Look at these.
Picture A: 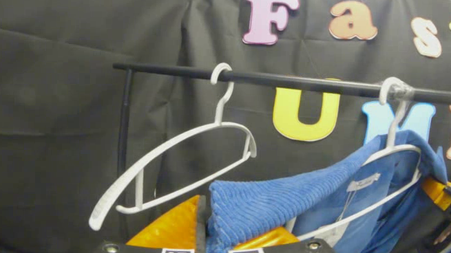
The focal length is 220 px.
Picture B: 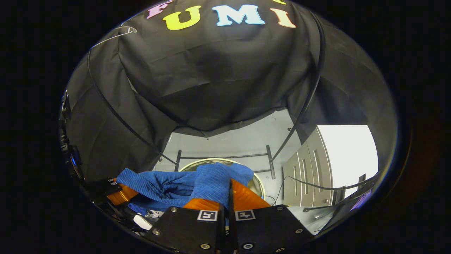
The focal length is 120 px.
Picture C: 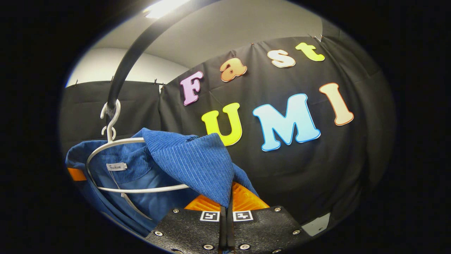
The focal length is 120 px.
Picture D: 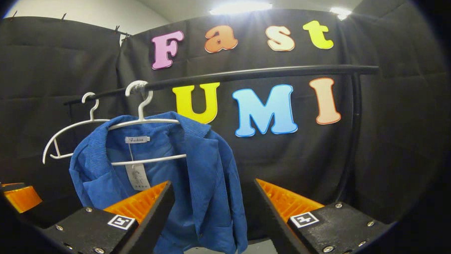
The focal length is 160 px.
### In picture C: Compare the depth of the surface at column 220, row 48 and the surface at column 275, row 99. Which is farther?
the surface at column 220, row 48

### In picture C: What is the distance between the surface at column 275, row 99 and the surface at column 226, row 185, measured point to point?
69.1 centimeters

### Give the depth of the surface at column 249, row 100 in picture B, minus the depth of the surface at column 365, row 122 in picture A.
18.2 centimeters

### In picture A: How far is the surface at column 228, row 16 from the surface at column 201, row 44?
23.2 centimeters

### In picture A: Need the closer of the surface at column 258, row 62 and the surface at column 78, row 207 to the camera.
the surface at column 78, row 207

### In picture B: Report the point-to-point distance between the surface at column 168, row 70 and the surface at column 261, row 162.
115.0 centimeters

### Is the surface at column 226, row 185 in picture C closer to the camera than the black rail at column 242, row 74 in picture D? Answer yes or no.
yes

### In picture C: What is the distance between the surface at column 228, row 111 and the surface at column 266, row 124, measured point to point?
29.2 centimeters

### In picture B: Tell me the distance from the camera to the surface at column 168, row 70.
65.7 centimeters

